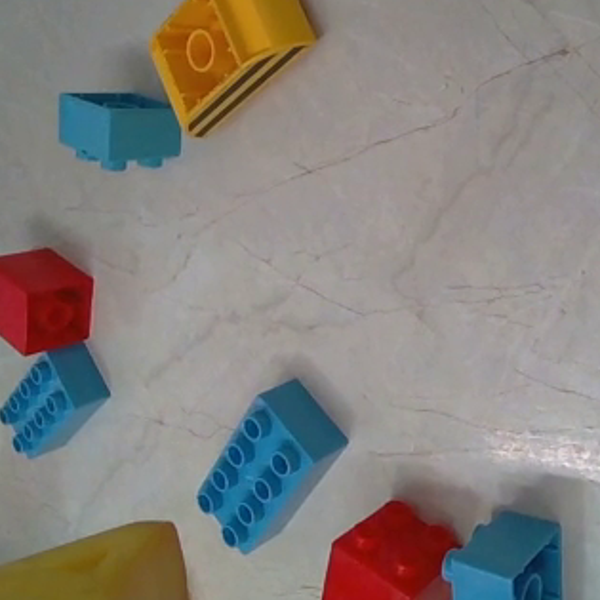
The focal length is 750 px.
[request] How wide is the loose brick at pixel (273, 461) from the gripper's point of view, in mm? No need to be exact. Format: JSON
[reply] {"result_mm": 33}
[request] Along the viewing direction, how far away is the loose brick at pixel (273, 461), in mm? No need to be exact. Format: JSON
[reply] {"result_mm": 256}
